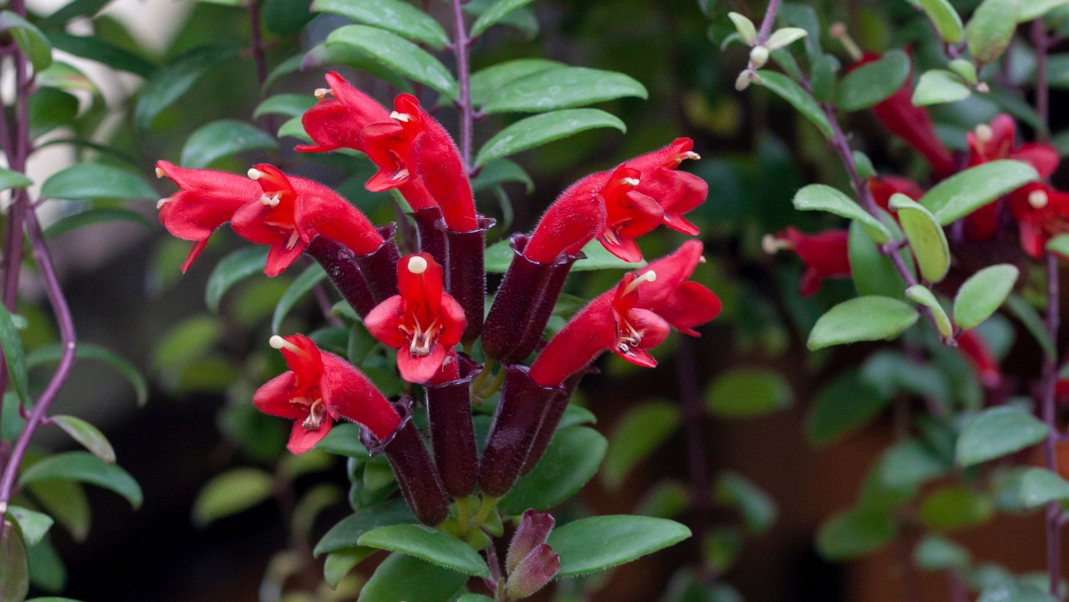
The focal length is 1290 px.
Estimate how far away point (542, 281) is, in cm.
22.6
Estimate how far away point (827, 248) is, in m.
0.29
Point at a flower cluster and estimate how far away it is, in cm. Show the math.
Location: (452, 296)
Opposite edges: (161, 205), (653, 360)
Apparent size = √((653 − 161)² + (360 − 205)²) = 516 px
Real size ≈ 9.0 cm
Depth = focal length × real size ÷ apparent size = 1290 × 9.0 ÷ 516 = 22.5 cm
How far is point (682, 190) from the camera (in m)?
0.23
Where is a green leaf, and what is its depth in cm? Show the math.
Location: (561, 90)
Opposite edges: (486, 98), (641, 83)
Apparent size = √((641 − 486)² + (98 − 83)²) = 156 px
Real size ≈ 3.0 cm
Depth = focal length × real size ÷ apparent size = 1290 × 3.0 ÷ 156 = 24.8 cm
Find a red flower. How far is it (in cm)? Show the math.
Location: (299, 218)
Opposite edges: (239, 210), (381, 234)
Apparent size = √((381 − 239)² + (234 − 210)²) = 144 px
Real size ≈ 2.5 cm
Depth = focal length × real size ÷ apparent size = 1290 × 2.5 ÷ 144 = 22.4 cm
